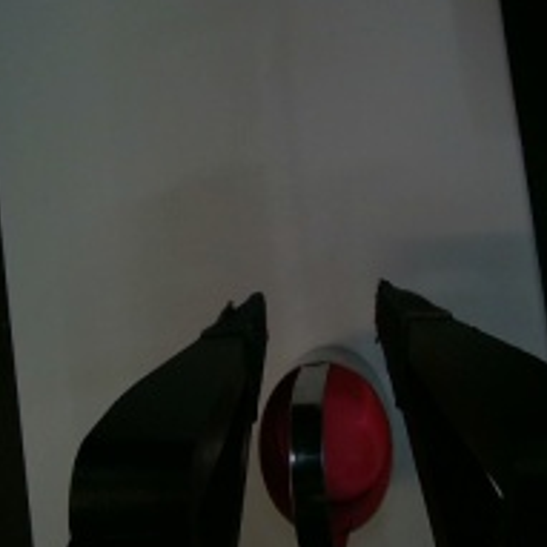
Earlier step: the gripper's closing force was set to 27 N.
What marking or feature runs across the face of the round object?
A dark, shiny strip

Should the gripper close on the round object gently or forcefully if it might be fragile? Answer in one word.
Gently

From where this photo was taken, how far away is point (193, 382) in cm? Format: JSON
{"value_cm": 9.2}

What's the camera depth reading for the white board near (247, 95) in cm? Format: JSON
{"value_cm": 21.2}

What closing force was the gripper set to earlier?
The gripper's closing force was set to 27 N.

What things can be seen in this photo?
Two dark gripper fingers, a round red object with a dark, shiny strip across it, and a pale flat surface are in view.

